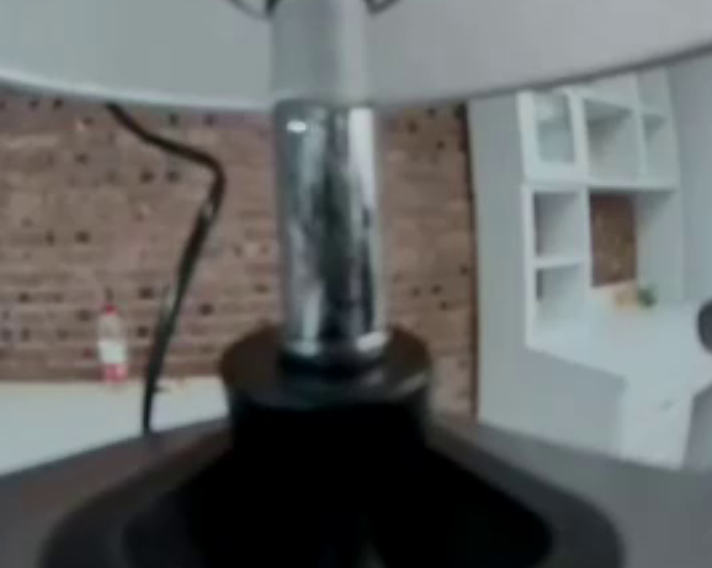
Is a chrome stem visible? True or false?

true

